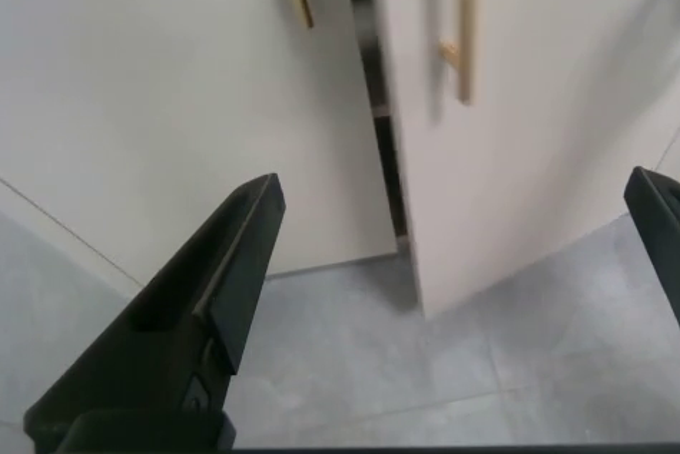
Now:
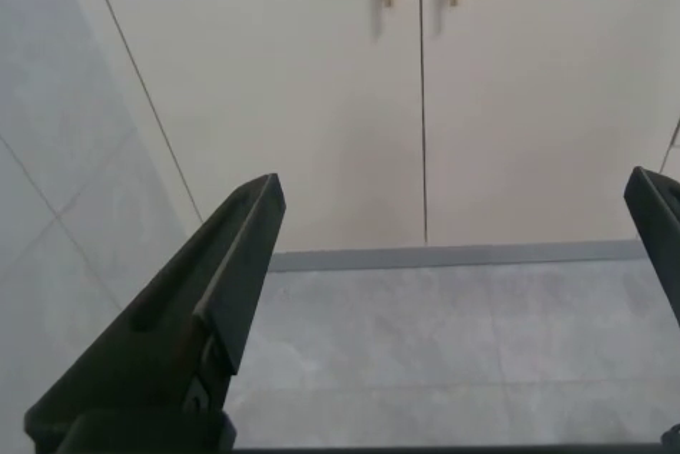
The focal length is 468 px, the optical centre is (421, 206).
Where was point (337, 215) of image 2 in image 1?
[291, 240]
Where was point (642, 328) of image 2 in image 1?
[638, 307]
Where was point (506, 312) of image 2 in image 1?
[495, 306]
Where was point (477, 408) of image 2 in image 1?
[476, 425]
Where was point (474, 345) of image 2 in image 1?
[465, 351]
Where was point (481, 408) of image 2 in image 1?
[481, 424]
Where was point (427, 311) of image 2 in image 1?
[410, 316]
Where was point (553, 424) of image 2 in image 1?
[555, 431]
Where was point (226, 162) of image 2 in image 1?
[138, 213]
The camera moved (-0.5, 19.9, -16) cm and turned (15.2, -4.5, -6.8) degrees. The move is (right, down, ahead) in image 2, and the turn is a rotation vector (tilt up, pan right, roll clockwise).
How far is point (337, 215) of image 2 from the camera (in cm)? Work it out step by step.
Match in image 1: (291, 240)
Lens distortion: small
Corrected for the turn = (291, 240) rotated by (-15.2, 4.5, 6.8) degrees = (314, 354)
Parallax in y = 354 - 215 = 139 px
Pixels from centre = 354 - 206 = 148 px
Depth = (focal length * move down - pixels from centre * move ahead) / parallax = (468 * 19.9 - 148 * (-16)) / 139 = (9313.2 - (-2368)) / 139 = 11681.2 / 139 = 84.0 cm
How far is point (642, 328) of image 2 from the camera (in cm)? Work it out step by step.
Match in image 1: (638, 307)
Lens distortion: small
Corrected for the turn = (638, 307) rotated by (-15.2, 4.5, 6.8) degrees = (688, 489)
Parallax in y = 489 - 328 = 161 px
Pixels from centre = 489 - 206 = 283 px
Depth = (focal length * move down - pixels from centre * move ahead) / parallax = (468 * 19.9 - 283 * (-16)) / 161 = (9313.2 - (-4528)) / 161 = 13841.2 / 161 = 86.0 cm
